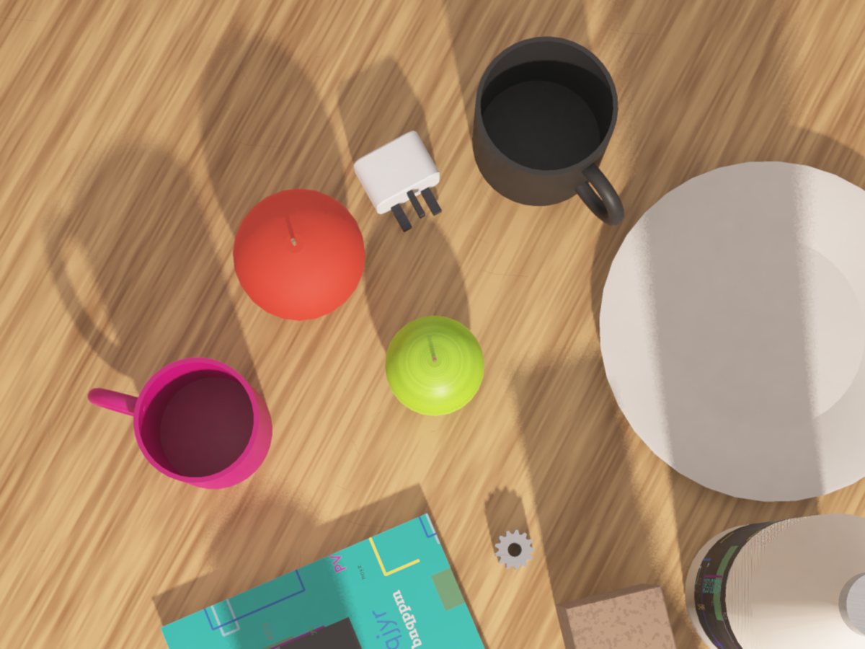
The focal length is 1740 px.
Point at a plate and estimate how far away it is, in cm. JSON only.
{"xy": [745, 330], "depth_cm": 111.5}
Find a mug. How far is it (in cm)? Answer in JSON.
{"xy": [197, 422], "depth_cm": 110.8}
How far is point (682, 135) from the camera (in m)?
1.137
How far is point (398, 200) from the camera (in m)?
1.115
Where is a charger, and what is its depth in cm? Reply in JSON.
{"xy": [399, 177], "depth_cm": 110.0}
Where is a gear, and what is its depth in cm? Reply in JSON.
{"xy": [522, 545], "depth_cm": 108.2}
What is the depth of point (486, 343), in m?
1.118
